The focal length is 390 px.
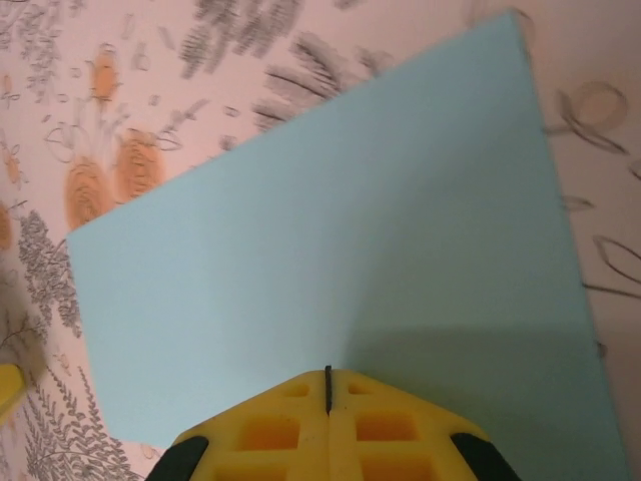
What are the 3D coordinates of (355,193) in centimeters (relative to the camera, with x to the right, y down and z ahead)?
(0.7, -1.1, 9.0)

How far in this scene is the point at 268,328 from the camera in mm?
112

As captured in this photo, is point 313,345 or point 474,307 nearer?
point 474,307

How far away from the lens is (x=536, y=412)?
7.4 centimetres

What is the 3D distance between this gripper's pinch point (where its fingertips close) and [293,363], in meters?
0.018

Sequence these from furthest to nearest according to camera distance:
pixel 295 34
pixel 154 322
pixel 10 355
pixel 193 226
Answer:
pixel 10 355
pixel 154 322
pixel 193 226
pixel 295 34

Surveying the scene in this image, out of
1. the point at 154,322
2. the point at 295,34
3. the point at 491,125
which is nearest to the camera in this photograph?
the point at 491,125

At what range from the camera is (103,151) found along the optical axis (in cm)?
14.8

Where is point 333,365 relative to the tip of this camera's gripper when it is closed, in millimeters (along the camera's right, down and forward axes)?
(1, -3, 8)

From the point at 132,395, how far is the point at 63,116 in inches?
4.75

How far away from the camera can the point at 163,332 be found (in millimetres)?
143

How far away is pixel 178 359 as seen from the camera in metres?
0.140

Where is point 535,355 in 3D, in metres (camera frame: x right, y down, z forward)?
(0.040, 0.022, 0.073)

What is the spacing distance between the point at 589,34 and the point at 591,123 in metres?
0.014

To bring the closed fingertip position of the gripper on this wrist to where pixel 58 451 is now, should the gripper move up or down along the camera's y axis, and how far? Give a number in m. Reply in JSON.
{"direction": "down", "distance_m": 0.088}

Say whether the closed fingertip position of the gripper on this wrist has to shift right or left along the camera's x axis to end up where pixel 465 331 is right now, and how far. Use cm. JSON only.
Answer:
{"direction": "right", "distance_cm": 2.8}

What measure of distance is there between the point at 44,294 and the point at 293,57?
19.0cm

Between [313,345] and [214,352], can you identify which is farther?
[214,352]

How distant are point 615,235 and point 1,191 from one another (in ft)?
0.898

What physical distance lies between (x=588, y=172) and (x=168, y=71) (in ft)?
0.377

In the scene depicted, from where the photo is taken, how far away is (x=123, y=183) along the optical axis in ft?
0.472

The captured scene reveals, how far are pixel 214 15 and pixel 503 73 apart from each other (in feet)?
0.257

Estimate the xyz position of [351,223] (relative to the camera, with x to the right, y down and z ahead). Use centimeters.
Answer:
(0.6, -0.4, 9.2)

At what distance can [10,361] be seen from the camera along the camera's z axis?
0.251m

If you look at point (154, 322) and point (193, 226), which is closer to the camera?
point (193, 226)

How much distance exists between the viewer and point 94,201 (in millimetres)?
158

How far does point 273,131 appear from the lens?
100mm
